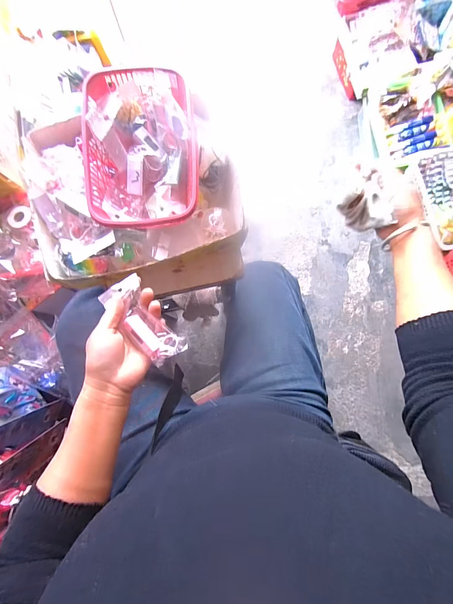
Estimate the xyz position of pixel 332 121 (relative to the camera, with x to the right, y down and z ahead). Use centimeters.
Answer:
(36.3, -61.6, 96.7)

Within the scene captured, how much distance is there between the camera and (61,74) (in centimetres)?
70.7

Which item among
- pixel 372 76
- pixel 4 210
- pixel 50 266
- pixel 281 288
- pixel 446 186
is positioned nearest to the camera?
pixel 50 266

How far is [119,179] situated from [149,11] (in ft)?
2.758

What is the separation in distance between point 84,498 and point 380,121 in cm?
110.6

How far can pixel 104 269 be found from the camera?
43.1 cm

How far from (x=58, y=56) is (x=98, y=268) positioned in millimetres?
653

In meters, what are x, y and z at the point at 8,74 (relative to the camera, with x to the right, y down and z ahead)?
(-0.488, -0.509, 0.635)

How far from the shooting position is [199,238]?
1.574 ft

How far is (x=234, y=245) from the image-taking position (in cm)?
46.2

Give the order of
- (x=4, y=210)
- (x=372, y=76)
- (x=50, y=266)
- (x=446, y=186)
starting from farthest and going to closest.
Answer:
(x=372, y=76)
(x=446, y=186)
(x=4, y=210)
(x=50, y=266)

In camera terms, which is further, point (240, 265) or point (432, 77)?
point (432, 77)

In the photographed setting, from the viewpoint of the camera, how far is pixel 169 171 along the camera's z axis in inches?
16.23

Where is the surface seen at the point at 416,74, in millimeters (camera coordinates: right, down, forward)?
(559, -670, 834)

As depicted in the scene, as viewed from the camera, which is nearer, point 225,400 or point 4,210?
point 225,400

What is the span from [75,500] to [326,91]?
124.3cm

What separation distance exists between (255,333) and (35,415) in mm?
478

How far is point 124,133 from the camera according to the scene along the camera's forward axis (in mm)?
400

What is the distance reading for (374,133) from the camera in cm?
85.8

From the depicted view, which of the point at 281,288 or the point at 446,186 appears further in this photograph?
the point at 446,186

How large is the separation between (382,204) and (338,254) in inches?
21.30

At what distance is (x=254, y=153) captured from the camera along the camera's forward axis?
95.5cm

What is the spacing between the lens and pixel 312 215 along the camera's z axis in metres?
0.914
